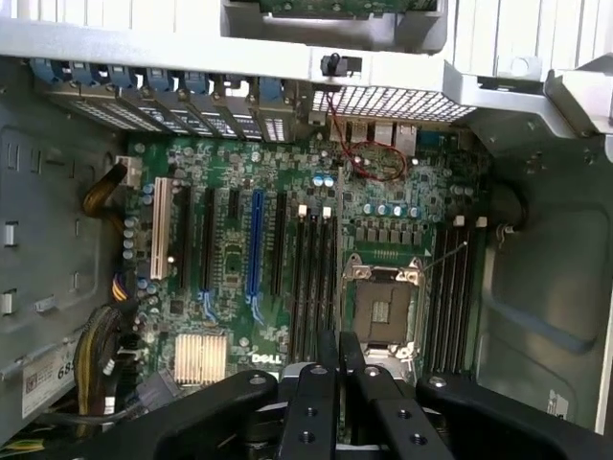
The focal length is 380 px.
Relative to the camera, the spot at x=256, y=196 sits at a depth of 32.6 centimeters.
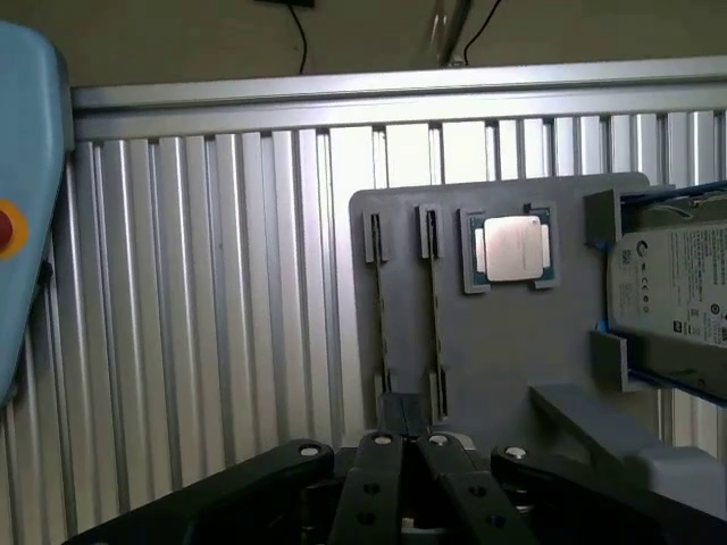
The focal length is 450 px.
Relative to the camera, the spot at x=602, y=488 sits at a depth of 8.6 centimeters.
